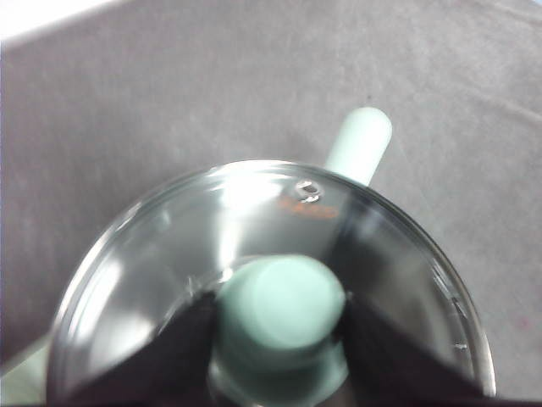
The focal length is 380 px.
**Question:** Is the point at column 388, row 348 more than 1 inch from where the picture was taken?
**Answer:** yes

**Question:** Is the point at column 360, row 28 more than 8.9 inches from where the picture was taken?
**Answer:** yes

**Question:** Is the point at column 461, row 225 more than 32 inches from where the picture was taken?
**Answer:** no

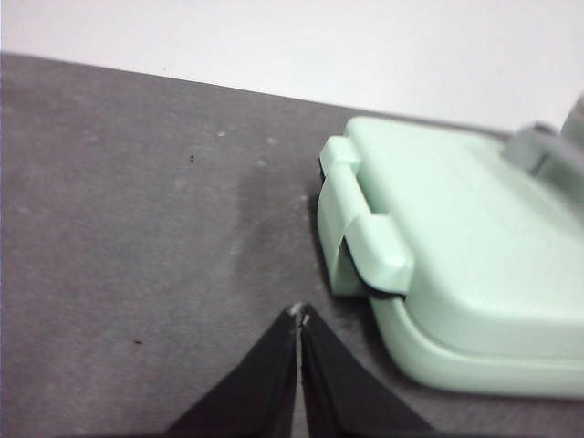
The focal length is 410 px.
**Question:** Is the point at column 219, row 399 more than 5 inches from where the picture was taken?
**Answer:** no

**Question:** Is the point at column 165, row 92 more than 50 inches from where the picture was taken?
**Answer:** no

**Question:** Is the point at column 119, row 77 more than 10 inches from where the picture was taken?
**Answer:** yes

